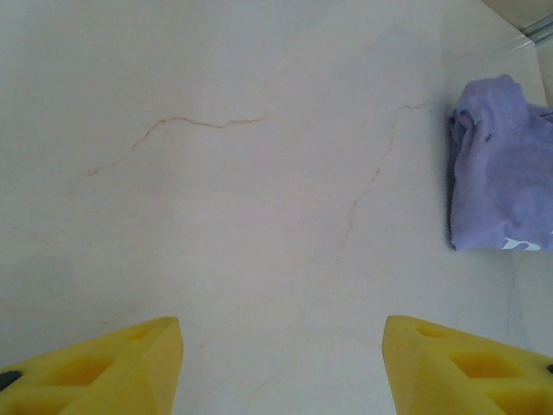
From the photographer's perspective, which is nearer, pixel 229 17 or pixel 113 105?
pixel 113 105

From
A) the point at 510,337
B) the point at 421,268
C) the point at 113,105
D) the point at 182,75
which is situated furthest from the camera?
the point at 510,337

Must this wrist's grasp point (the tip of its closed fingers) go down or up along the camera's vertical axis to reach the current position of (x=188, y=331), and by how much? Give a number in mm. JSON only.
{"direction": "down", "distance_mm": 32}

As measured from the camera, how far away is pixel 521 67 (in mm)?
572

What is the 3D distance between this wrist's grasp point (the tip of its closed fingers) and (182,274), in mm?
107

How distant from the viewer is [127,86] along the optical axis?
18.7 centimetres

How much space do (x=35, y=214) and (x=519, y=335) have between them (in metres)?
0.49

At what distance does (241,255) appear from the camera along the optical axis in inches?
8.21

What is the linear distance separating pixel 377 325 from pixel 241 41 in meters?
0.23

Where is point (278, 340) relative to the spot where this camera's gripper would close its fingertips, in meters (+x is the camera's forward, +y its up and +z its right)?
(0.119, -0.048, -0.001)

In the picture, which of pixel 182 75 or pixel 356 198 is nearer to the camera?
pixel 182 75

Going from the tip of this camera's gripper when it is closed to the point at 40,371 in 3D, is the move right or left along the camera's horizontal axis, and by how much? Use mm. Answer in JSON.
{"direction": "left", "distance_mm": 47}

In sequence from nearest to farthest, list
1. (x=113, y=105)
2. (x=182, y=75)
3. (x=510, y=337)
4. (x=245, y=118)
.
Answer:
(x=113, y=105) < (x=182, y=75) < (x=245, y=118) < (x=510, y=337)

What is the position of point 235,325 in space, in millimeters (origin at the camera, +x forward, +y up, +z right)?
(198, -69, -24)

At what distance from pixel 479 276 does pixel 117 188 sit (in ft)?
1.22

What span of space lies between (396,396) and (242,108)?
19.0 centimetres

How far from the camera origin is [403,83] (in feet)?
1.15

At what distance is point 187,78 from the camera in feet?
0.69

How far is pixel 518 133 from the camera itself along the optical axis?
349 millimetres

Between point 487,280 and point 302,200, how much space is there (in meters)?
0.27

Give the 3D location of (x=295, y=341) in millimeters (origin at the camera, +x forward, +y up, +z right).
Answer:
(219, -87, 12)

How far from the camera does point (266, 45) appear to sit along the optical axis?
0.25m

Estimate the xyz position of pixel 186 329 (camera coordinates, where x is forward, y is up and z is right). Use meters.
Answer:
(0.182, -0.066, -0.049)

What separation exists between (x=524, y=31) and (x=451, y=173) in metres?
0.50

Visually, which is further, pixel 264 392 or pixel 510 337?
pixel 510 337

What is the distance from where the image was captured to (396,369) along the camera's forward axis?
0.09 m

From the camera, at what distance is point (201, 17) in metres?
0.22
